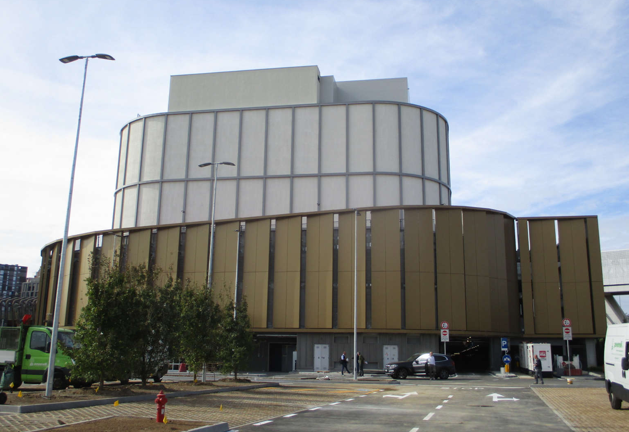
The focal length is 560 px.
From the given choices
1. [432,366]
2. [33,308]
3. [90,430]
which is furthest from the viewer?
[33,308]

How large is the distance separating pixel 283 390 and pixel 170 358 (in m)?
5.39

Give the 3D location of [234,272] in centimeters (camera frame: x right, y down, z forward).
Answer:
(-659, 464, 4586)

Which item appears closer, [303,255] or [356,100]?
[303,255]

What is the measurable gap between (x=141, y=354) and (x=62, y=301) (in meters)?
35.1

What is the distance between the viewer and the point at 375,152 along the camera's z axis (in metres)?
59.3

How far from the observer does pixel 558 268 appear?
45.2 meters

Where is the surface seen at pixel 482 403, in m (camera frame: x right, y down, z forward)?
(6.10, 6.79, 20.31)

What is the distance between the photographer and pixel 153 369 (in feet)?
73.0

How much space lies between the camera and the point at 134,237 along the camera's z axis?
50504 mm

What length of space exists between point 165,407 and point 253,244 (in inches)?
1162

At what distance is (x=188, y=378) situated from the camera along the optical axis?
34.7m

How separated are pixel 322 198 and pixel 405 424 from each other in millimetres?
45291

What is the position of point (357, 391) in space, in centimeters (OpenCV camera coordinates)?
(191, 790, 2518)

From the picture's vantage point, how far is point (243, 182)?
6068 centimetres

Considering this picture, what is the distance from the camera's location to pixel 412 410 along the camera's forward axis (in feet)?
57.7

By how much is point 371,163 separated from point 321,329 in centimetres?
2196

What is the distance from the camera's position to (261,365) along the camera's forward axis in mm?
47012

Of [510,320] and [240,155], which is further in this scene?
[240,155]

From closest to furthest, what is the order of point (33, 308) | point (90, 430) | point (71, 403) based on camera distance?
point (90, 430) → point (71, 403) → point (33, 308)

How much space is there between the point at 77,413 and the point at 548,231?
133 feet

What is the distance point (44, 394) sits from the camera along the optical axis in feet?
58.5

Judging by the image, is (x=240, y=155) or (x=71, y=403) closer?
(x=71, y=403)
